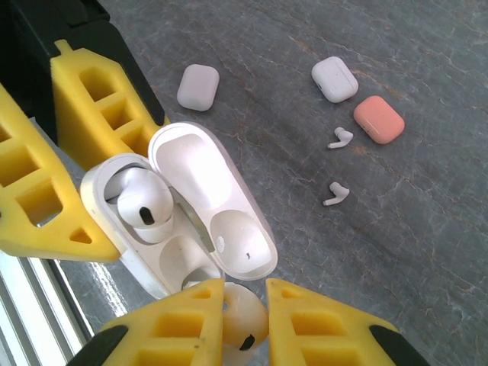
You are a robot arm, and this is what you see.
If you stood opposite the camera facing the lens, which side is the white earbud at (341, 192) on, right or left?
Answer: Left.
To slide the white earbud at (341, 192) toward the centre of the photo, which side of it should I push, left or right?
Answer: Right.
